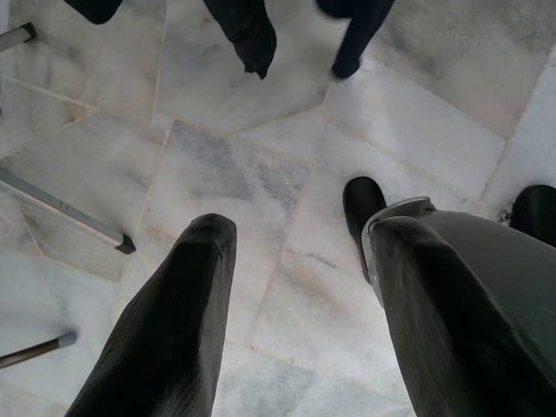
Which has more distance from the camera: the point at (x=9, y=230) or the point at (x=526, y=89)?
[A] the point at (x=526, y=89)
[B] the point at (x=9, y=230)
[B] the point at (x=9, y=230)
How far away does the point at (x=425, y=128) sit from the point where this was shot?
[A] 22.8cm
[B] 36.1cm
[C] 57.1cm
[C] 57.1cm
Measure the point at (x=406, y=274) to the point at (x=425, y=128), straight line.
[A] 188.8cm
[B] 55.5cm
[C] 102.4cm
[B] 55.5cm
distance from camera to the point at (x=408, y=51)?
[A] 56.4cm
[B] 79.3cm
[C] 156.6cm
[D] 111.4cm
[A] 56.4cm
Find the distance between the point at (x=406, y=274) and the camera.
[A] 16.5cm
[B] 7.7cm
[B] 7.7cm
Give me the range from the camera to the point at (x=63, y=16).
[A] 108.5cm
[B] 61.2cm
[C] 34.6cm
[B] 61.2cm
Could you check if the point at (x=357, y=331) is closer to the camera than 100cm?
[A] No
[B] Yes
[B] Yes
